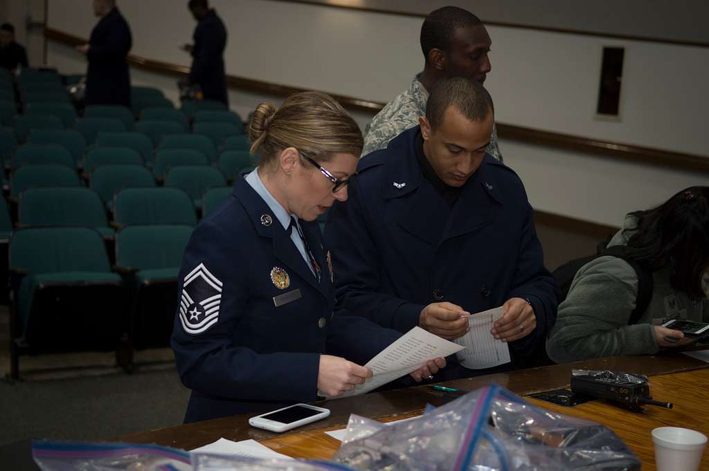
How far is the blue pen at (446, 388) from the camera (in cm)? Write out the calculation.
Opposite edges: (431, 386), (457, 391)
True span parallel to the image plane ~ 6.4 cm
Apparent span = sqrt((457 - 431)**2 + (391 - 386)**2) = 26 px
Focal length ~ 870 px
Distance = focal length * true span / apparent span = 870 * 6.4 / 26 = 214.2 cm
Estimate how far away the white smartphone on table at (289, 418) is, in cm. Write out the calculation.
Opposite edges: (256, 428), (324, 408)
True span parallel to the image plane ~ 14.9 cm
Apparent span = sqrt((324 - 256)**2 + (428 - 408)**2) = 71 px
Distance = focal length * true span / apparent span = 870 * 14.9 / 71 = 182.6 cm
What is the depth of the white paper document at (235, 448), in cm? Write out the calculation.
Opposite edges: (192, 450), (292, 459)
True span parallel to the image plane ~ 19.2 cm
Apparent span = sqrt((292 - 192)**2 + (459 - 450)**2) = 100 px
Distance = focal length * true span / apparent span = 870 * 19.2 / 100 = 167.0 cm
